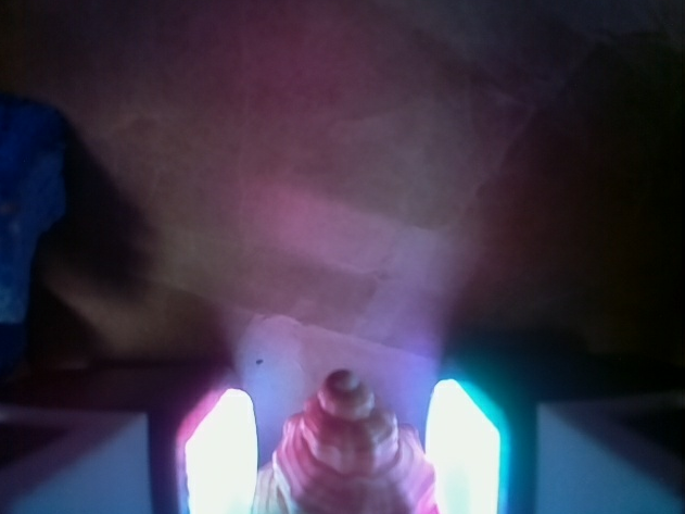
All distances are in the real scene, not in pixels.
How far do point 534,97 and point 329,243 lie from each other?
0.052 metres

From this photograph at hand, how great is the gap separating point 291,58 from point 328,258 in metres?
0.041

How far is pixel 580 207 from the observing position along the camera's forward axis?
7.6 cm

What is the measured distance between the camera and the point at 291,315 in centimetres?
8.1

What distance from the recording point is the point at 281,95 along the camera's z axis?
0.070 meters

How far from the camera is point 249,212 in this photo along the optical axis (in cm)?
7.6

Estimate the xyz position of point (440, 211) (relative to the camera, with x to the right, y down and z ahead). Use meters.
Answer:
(0.021, -0.010, 0.077)

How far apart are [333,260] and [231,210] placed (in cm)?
2.4

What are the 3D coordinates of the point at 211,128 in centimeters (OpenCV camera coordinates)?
(-2.7, -2.6, 7.1)

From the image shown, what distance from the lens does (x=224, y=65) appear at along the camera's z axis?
68 millimetres

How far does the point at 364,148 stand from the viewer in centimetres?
7.4

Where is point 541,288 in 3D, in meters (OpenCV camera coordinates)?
(0.044, 0.007, 0.079)

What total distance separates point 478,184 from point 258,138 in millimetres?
46

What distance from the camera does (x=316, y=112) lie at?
0.233 feet

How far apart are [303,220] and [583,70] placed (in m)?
0.066

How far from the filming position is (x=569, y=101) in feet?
0.238

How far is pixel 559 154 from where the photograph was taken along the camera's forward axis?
0.074 metres

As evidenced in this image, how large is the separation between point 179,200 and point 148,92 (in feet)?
0.073
